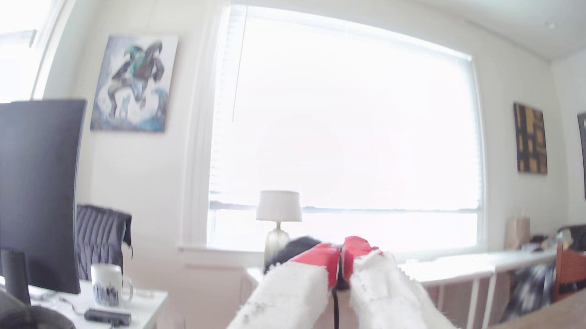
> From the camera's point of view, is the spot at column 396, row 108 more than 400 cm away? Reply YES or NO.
NO
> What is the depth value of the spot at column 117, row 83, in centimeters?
206.8 cm
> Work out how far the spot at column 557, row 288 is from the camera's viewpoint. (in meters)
1.355 m
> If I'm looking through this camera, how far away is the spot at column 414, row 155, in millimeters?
2551 mm
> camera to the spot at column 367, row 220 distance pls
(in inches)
95.2 in
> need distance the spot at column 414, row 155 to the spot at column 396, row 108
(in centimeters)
34.7 cm
